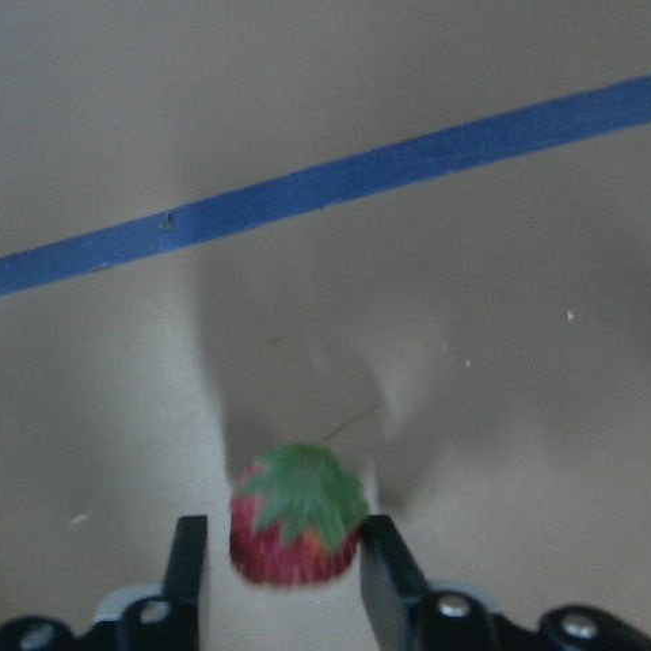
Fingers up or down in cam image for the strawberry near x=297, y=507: up
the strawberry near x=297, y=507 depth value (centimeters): 14
